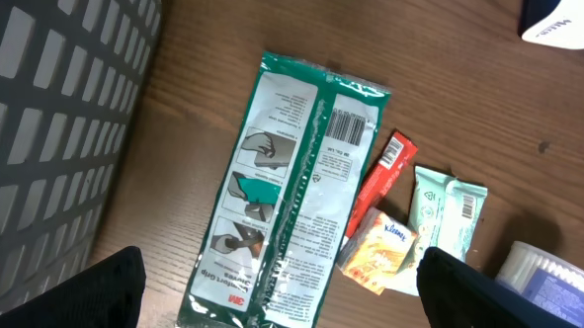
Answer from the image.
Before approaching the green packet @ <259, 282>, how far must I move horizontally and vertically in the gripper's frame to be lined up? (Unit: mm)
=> 21 millimeters to the left, 186 millimeters down
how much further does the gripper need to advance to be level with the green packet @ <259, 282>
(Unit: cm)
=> around 15.8 centimeters
